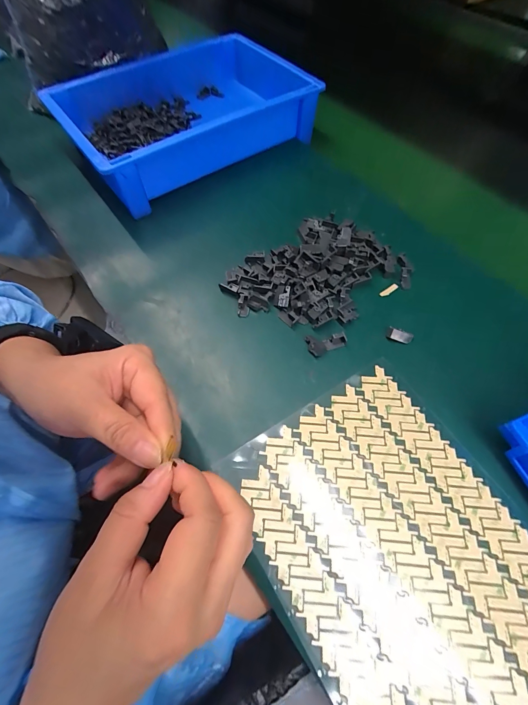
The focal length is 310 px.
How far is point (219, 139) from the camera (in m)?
0.380
